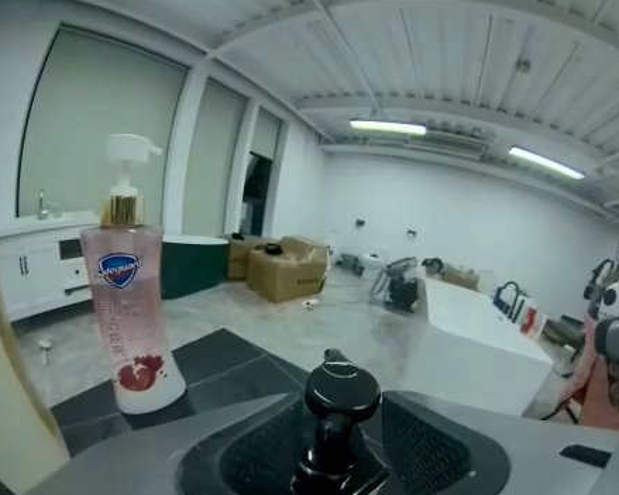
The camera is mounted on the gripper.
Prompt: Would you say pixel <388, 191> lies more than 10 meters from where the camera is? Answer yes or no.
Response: no

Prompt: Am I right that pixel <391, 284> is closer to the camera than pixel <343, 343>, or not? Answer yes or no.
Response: no

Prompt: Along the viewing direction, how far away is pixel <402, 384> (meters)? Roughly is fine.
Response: I'd say 1.1 meters.

